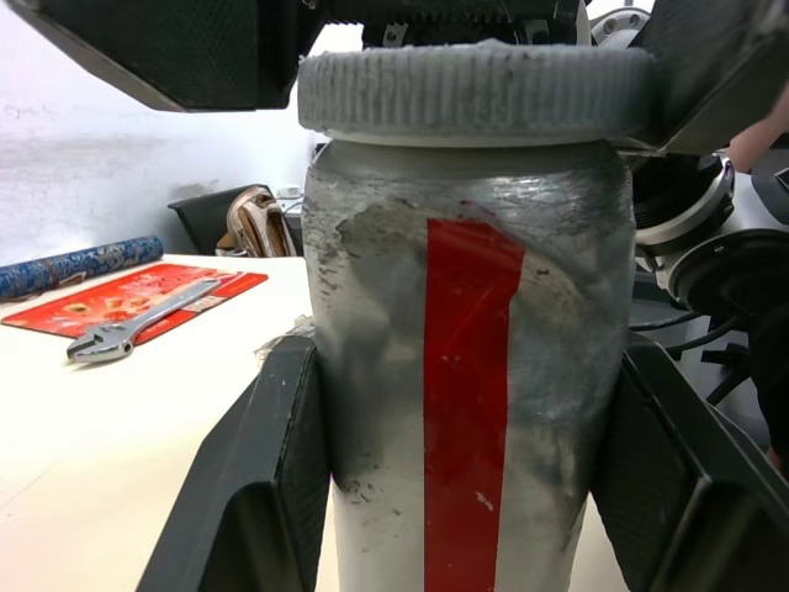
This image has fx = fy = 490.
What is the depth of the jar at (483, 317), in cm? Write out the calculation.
Actual size ≈ 4.5 cm
Opposite edges: (314, 317), (628, 317)
Size in pixels = 628 - 314 = 314 px
Depth = focal length * actual size / size in pixels = 490 * 4.5 / 314 = 7.0 cm
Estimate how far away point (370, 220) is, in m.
0.062
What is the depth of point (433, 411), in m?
0.068
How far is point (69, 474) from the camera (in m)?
0.306
